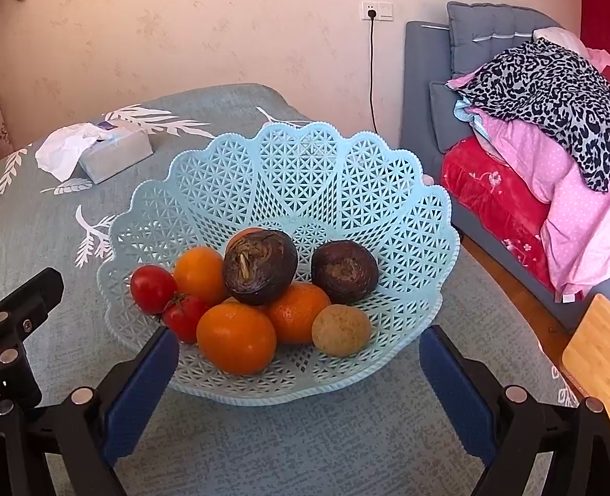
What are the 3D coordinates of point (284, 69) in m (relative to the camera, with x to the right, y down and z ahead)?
(-0.077, -0.688, 1.079)

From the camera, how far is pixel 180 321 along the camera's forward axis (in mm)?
152

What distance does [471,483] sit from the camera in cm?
10.1

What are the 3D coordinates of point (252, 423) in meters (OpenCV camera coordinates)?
(-0.026, 0.090, 0.142)

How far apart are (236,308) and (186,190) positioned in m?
0.137

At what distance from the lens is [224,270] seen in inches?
6.12

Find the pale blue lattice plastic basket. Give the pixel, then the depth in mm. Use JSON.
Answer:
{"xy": [299, 173], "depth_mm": 255}

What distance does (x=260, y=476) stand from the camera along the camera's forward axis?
0.120 metres

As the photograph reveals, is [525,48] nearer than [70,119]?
No

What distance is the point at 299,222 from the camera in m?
0.247

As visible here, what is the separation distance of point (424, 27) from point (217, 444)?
5.113 feet

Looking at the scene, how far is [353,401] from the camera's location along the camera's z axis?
0.484 feet

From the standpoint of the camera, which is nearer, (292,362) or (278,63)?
(292,362)

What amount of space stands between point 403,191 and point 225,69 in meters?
1.048

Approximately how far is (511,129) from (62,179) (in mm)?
1315

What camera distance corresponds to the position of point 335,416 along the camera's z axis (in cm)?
14.2

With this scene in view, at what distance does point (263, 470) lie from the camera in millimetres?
123

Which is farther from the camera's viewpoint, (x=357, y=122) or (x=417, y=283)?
(x=357, y=122)
